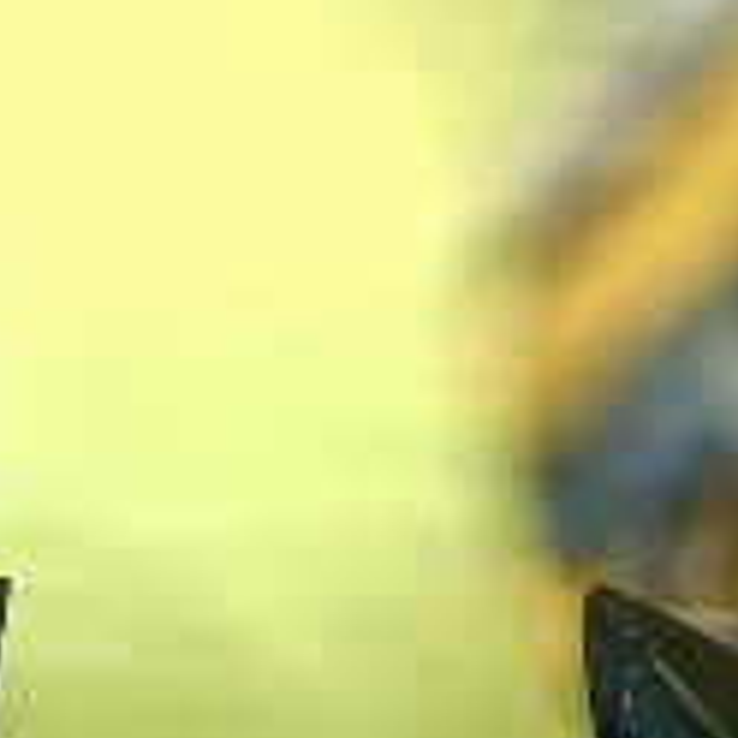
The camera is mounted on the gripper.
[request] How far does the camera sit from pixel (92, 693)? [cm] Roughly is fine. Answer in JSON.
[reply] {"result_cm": 38}
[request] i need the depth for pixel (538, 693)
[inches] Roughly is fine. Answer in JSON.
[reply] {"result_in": 16}
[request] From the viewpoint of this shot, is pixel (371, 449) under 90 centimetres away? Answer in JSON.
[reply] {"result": true}
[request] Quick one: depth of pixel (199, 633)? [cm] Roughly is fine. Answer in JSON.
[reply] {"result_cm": 39}
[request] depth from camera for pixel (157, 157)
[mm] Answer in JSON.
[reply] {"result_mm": 377}
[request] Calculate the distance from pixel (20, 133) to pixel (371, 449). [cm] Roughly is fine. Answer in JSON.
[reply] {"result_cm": 13}
